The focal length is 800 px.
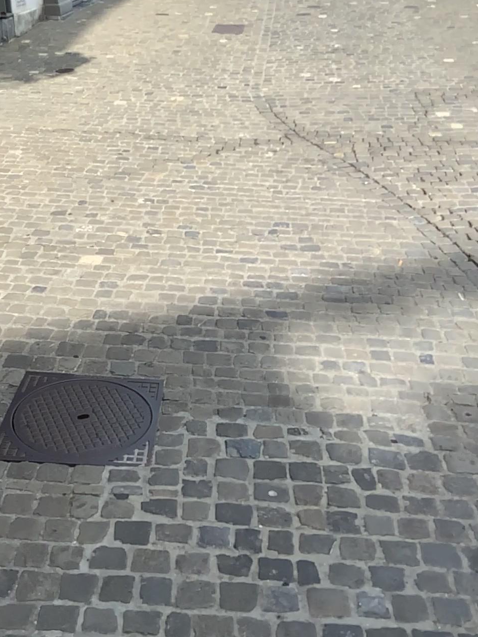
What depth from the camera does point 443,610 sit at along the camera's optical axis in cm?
200

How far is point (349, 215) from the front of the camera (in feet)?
14.8

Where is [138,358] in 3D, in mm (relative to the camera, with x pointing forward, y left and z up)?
(3020, 383, -152)

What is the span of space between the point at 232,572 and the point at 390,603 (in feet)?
1.31

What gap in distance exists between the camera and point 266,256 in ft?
13.0

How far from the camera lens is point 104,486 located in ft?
7.72

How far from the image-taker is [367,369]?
3039 millimetres

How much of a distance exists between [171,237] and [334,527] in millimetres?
2189

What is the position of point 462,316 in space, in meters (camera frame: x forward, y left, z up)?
(3.49, -0.96, 0.01)

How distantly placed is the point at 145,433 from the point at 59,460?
0.99ft

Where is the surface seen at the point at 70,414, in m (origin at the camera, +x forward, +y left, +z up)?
(2.66, 0.57, -0.33)

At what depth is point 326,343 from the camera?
3.21m

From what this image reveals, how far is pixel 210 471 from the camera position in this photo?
244 cm

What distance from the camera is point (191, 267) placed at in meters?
3.79

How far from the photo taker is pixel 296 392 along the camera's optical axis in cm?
288
